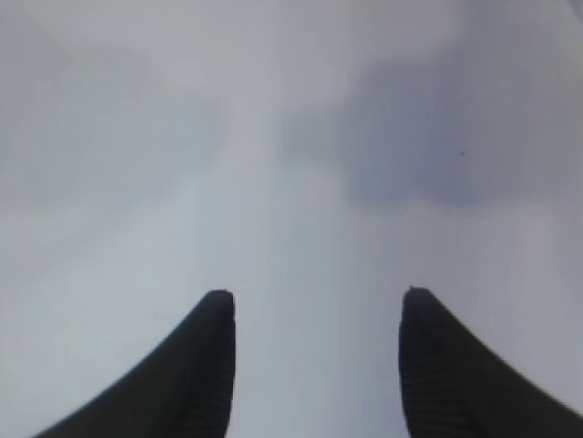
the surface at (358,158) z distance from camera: 236mm
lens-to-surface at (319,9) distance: 228mm
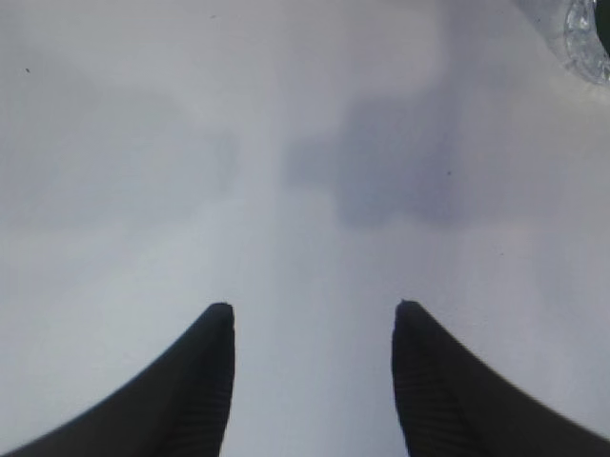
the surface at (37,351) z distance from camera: 229mm
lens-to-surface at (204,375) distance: 89mm
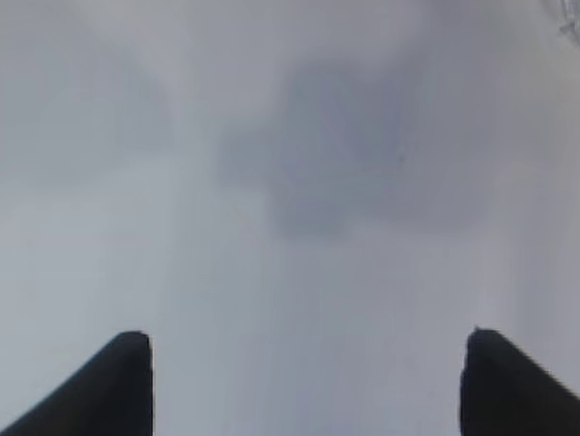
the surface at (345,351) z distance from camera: 246mm
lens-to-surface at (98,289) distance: 228mm
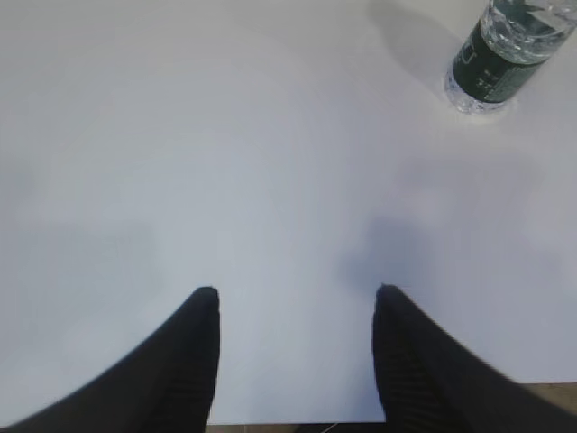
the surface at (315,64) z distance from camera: 412mm
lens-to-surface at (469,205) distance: 375mm
